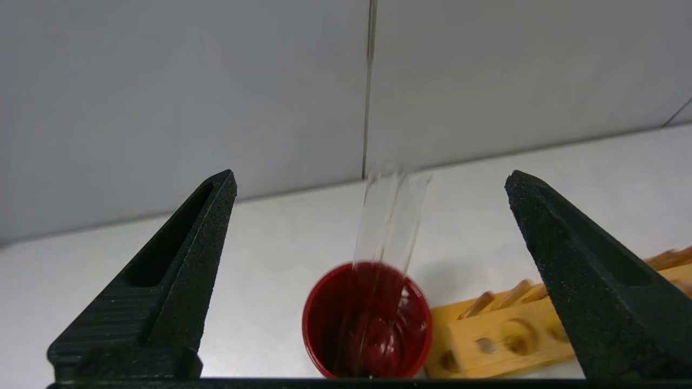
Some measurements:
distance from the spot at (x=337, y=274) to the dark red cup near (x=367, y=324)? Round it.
8 centimetres.

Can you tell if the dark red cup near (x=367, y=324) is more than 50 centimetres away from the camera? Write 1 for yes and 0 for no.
0

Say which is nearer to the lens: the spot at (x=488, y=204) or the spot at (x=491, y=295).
The spot at (x=491, y=295).

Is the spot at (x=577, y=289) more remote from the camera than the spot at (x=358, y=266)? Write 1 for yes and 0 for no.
0

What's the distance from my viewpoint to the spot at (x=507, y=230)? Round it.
36 centimetres.

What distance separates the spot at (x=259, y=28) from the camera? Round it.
24 centimetres.

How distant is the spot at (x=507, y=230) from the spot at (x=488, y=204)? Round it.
3 centimetres.

